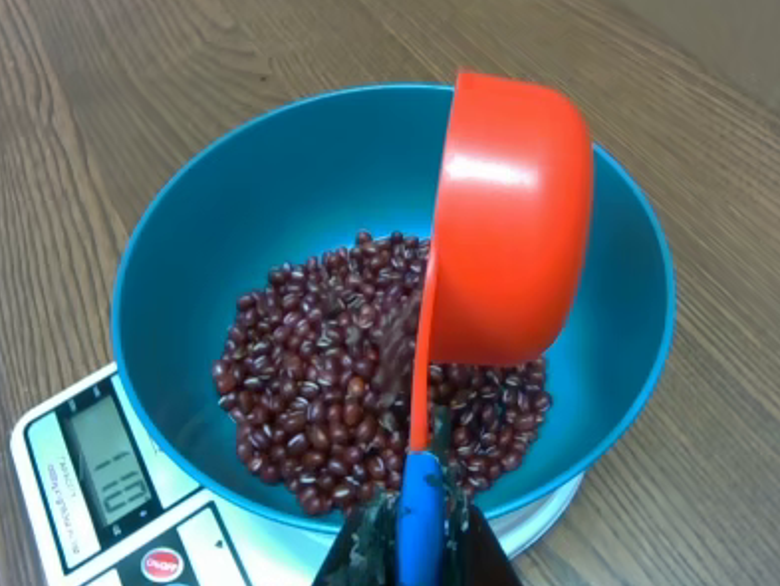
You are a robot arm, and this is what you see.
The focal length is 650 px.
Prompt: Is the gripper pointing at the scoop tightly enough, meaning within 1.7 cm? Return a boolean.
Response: false

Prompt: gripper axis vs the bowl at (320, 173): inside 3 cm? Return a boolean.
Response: false

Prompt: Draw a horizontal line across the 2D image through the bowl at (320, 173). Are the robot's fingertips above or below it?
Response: below

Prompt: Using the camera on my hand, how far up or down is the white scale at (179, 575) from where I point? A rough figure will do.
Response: down 11 cm

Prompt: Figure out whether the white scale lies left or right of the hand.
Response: left

